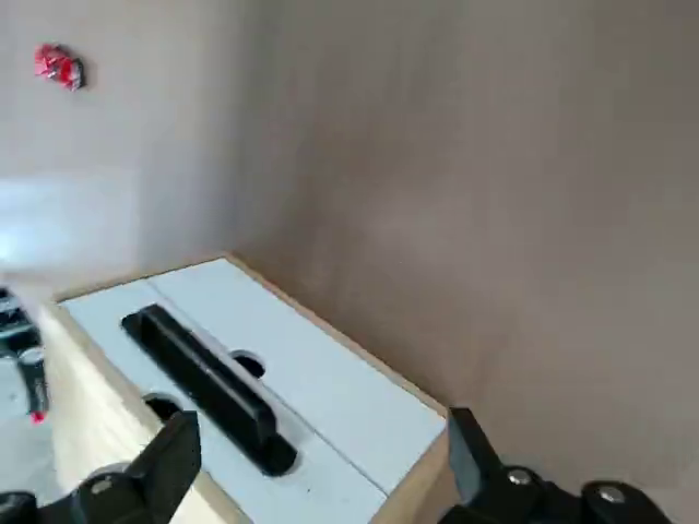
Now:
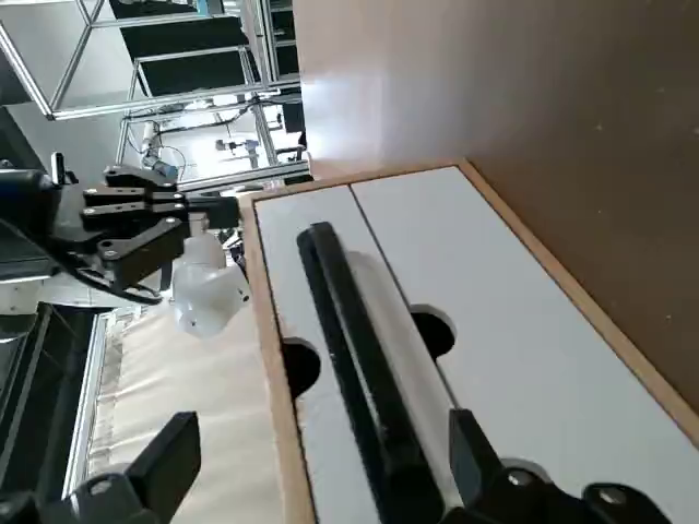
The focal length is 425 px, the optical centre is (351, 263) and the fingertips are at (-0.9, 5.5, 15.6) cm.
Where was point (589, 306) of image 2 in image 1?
[335, 333]
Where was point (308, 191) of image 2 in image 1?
[111, 287]
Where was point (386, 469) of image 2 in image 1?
[260, 440]
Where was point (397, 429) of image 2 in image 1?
[264, 409]
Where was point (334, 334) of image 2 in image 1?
[188, 379]
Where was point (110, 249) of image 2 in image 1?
out of view
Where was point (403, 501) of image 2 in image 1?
[276, 453]
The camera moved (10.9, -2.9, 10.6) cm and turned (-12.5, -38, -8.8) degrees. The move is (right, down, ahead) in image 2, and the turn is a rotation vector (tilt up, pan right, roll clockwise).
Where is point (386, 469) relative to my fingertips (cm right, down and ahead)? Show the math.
Match in image 1: (260, 440)
Lens distortion: small
Without the rotation = (260, 440) rotated by (12.5, 38, 8.8) degrees = (533, 351)
Disparity in x = 533 - 386 = 147 px
Pixels from centre = 533 - 351 = 182 px
Depth = (focal length * move right - pixels from centre * move ahead) / disparity = (425 * 10.9 - 182 * 10.6) / 147 = (4632.5 - 1929.2) / 147 = 2703.3 / 147 = 18.4 cm
Right of the camera = (x - centre x) * depth / focal length = (386 - 351) * 18.4 / 425 = 1.5 cm
Down from the camera = (y - centre y) * depth / focal length = (469 - 263) * 18.4 / 425 = 8.9 cm
From the fingertips = (right, down, depth) - fingertips = (1.5, 8.9, 18.4) - (-0.9, 5.5, 15.6) = (2.4, 3.4, 2.8) cm
Is that point where the fingertips would close? no
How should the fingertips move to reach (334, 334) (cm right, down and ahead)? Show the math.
Match in image 1: (188, 379)
Lens distortion: small
Without the rotation = (188, 379) rotated by (12.5, 38, 8.8) degrees = (474, 276)
Disparity in x = 474 - 334 = 140 px
Pixels from centre = 474 - 351 = 123 px
Depth = (focal length * move right - pixels from centre * move ahead) / disparity = (425 * 10.9 - 123 * 10.6) / 140 = (4632.5 - 1303.8) / 140 = 3328.7 / 140 = 23.8 cm
Right of the camera = (x - centre x) * depth / focal length = (334 - 351) * 23.8 / 425 = -1.0 cm
Down from the camera = (y - centre y) * depth / focal length = (334 - 263) * 23.8 / 425 = 4.0 cm
From the fingertips = (right, down, depth) - fingertips = (-1.0, 4.0, 23.8) - (-0.9, 5.5, 15.6) = (-0.1, -1.5, 8.2) cm
Is that point where the fingertips would close? no
